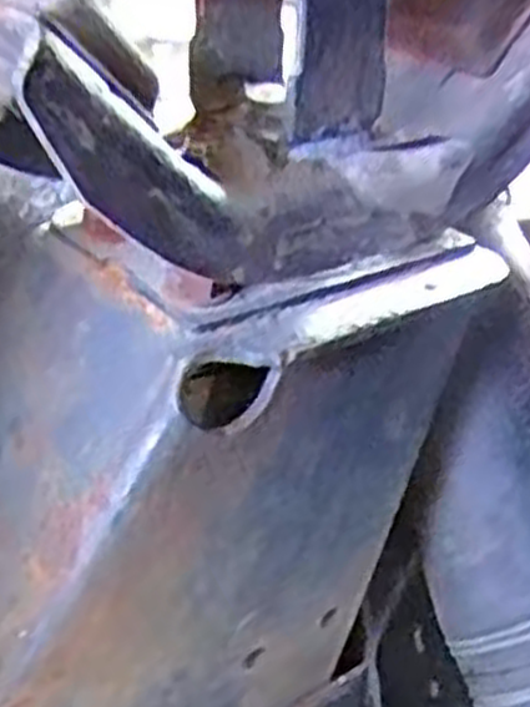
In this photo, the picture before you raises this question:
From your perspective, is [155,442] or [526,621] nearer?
[155,442]

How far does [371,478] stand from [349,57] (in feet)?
0.45

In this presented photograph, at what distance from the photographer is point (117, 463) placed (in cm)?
27.3

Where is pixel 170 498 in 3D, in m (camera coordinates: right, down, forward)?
(-0.026, 0.040, 0.277)

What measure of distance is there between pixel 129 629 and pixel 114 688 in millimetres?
23

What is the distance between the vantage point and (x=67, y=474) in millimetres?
284

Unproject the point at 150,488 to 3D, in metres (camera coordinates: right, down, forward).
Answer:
(-0.031, 0.037, 0.270)

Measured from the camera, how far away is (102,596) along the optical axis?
27.9cm

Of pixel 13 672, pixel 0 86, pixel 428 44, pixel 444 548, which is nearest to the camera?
pixel 0 86

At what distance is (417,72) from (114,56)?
5.28 inches

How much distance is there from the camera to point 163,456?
26.9 cm

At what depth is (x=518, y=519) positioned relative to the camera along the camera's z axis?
1.201 feet

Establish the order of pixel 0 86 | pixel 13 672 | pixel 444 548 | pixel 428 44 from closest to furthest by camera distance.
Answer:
pixel 0 86 < pixel 13 672 < pixel 428 44 < pixel 444 548

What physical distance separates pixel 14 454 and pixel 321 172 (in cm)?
12.4

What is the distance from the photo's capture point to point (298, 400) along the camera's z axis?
294mm

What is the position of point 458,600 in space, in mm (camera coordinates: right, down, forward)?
(73, 94, 376)

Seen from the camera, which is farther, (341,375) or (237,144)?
(341,375)

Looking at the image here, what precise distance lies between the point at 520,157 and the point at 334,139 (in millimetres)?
72

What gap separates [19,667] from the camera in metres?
0.28

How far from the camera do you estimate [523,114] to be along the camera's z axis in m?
0.32

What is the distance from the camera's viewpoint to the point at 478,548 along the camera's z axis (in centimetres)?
37.6

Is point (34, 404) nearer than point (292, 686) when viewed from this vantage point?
Yes

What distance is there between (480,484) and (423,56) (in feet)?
0.51
